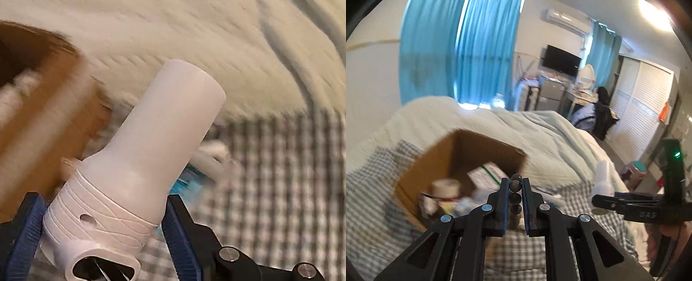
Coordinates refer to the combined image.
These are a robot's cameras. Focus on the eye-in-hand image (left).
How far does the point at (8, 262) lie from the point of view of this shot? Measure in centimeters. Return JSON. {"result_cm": 6.5}
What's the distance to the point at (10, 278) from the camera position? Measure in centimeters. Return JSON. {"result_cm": 6.3}
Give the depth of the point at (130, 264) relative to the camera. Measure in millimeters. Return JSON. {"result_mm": 101}
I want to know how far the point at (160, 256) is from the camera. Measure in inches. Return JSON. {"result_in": 11.2}
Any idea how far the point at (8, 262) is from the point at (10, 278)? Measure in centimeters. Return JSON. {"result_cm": 0.5}
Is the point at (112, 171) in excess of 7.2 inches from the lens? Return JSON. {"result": false}
